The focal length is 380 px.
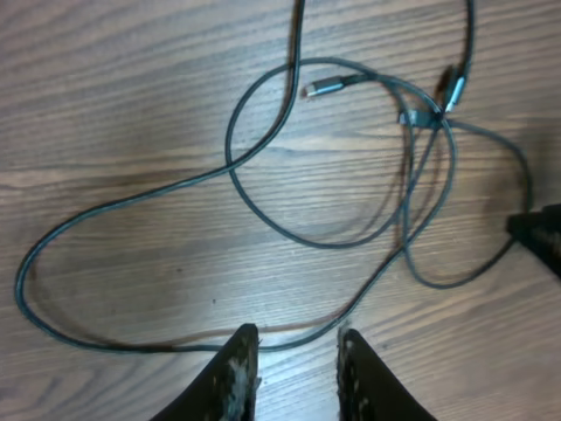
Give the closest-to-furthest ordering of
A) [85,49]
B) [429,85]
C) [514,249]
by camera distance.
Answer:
[85,49] → [429,85] → [514,249]

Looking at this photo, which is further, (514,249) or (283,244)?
(514,249)

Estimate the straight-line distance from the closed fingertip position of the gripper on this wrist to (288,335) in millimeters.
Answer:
250

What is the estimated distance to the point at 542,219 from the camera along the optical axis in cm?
28.0

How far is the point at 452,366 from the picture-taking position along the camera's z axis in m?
0.37

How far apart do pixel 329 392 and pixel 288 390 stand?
0.131 ft

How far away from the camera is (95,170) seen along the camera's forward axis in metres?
0.28

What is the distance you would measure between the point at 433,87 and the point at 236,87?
6.40 inches

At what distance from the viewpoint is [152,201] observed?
29.3cm

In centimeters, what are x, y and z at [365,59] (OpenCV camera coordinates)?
(6.8, -12.0, 29.7)

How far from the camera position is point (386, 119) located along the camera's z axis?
309mm

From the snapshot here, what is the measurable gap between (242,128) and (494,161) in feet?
0.75

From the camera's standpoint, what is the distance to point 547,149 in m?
0.34

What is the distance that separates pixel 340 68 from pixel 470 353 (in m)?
0.30

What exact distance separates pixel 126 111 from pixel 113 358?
0.637ft

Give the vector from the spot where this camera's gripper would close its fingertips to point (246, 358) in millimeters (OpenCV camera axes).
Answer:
(-12, -5, -19)

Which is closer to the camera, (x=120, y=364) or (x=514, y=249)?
(x=120, y=364)

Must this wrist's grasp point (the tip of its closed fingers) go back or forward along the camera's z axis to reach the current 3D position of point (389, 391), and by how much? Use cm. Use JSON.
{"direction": "back", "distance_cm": 3.4}

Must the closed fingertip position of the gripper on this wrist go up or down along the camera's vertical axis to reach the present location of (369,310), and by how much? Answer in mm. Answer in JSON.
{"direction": "down", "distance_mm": 57}

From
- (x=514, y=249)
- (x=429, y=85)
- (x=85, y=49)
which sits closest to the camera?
(x=85, y=49)

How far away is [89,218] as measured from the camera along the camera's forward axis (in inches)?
11.34

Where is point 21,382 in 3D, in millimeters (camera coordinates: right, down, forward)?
(-200, 134, 304)

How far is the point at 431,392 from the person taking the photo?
1.219 feet

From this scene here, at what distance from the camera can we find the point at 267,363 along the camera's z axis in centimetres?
33.5

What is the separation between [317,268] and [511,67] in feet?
0.80

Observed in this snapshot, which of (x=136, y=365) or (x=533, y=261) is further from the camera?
(x=533, y=261)

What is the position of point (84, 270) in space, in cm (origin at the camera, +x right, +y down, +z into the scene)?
(-14.7, 4.5, 29.5)
